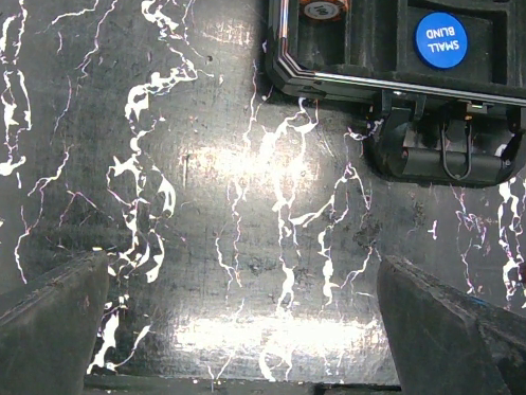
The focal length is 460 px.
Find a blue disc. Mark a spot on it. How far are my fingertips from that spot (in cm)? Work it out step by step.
Where the fingertips would meet: at (240, 263), depth ≈ 14.9 cm
Blue disc: at (441, 37), depth ≈ 38.7 cm
Forward = object depth - fingertip depth = 38.7 - 14.9 = 23.8 cm
Right of the fingertips ≈ 16.8 cm
Down from the fingertips ≈ -16.4 cm
Total distance = sqrt(forward^2 + right^2 + down^2) = sqrt(23.8^2 + 16.8^2 + (-16.4)^2) = 33.4 cm
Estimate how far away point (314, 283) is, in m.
0.37
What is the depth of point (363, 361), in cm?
37.3
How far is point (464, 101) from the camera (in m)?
0.35
